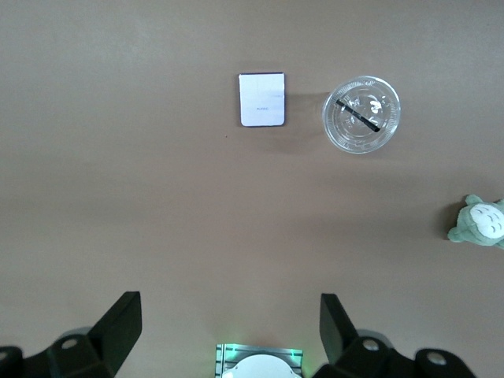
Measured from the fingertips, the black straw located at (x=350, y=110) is 12 inches away.
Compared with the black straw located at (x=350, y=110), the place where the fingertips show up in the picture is lower.
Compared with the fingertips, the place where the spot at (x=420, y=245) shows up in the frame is higher.
